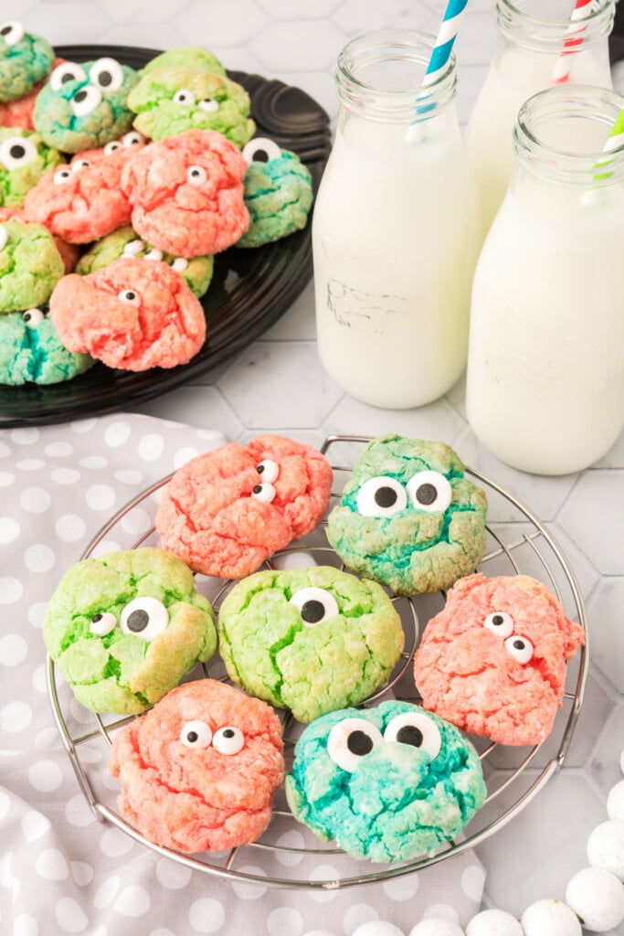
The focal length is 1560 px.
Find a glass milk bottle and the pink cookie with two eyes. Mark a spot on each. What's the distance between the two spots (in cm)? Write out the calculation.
Glass milk bottle: at (394, 227), depth ≈ 65.5 cm
Pink cookie with two eyes: at (243, 505), depth ≈ 63.6 cm
Difference in the image plane ≈ 13.2 cm
Depth difference = 65.5 − 63.6 = 1.9 cm
Straight-line distance = √(difference in the image plane² + depth difference²) = √(13.2² + 1.9²) = 13.3 cm
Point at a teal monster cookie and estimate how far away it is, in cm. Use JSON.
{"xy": [386, 781], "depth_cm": 55.1}
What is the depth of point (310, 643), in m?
0.592
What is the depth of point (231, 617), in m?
0.610
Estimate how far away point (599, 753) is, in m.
0.620
